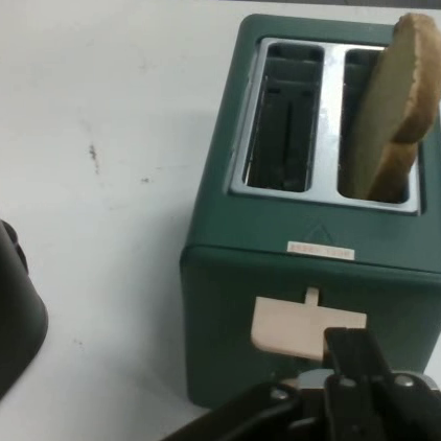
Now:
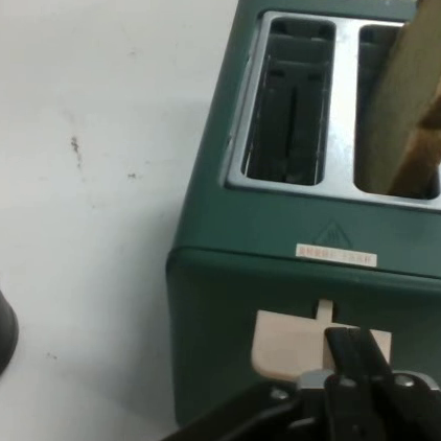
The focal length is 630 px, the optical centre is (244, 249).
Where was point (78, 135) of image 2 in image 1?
[96, 143]
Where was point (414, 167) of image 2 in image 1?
[388, 176]
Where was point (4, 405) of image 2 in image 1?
[37, 385]
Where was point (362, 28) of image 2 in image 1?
[347, 52]
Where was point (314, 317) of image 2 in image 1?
[303, 301]
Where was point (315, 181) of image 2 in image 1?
[305, 187]
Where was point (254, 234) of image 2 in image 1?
[253, 233]
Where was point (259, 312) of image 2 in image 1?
[257, 298]
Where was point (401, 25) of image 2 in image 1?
[382, 49]
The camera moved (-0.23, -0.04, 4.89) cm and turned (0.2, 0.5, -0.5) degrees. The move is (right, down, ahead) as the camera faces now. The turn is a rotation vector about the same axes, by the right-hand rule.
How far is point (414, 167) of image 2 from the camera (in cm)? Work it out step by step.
Match in image 1: (388, 176)
Lens distortion: small
Corrected for the turn = (388, 176) rotated by (-0.2, -0.5, 0.5) degrees = (383, 180)
Shift in x = 383 - 414 = -31 px
Pixels from centre = 383 - 244 = 139 px
Depth = (focal length * move right - pixels from centre * move ahead) / shift = (630 * (-0.23) - 139 * 4.89) / (-31) = (-144.9 - 679.71) / (-31) = -824.61 / (-31) = 26.6 cm
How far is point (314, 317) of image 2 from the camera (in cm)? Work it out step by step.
Match in image 1: (303, 301)
Lens distortion: small
Corrected for the turn = (303, 301) rotated by (-0.2, -0.5, 0.5) degrees = (297, 304)
Shift in x = 297 - 314 = -17 px
Pixels from centre = 297 - 244 = 53 px
Depth = (focal length * move right - pixels from centre * move ahead) / shift = (630 * (-0.23) - 53 * 4.89) / (-17) = (-144.9 - 259.17) / (-17) = -404.07 / (-17) = 23.8 cm
